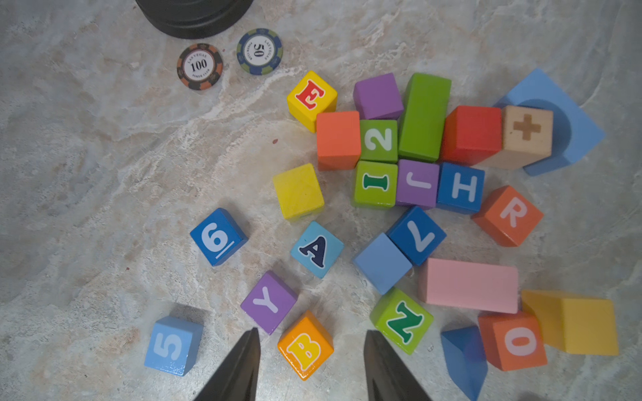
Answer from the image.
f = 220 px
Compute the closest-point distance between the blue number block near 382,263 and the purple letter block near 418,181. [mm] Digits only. 23
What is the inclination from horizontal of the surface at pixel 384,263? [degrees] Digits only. 1
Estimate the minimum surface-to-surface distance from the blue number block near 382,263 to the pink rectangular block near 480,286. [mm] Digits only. 9
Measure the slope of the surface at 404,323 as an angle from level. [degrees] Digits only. 1
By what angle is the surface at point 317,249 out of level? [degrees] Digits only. 0
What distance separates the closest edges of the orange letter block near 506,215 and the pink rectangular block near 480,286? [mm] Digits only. 14
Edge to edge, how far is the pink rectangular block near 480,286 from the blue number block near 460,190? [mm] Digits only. 32
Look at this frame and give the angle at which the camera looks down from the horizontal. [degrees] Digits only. 80
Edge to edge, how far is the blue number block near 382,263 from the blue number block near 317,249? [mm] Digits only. 11
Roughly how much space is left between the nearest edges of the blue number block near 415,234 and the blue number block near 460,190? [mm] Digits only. 10
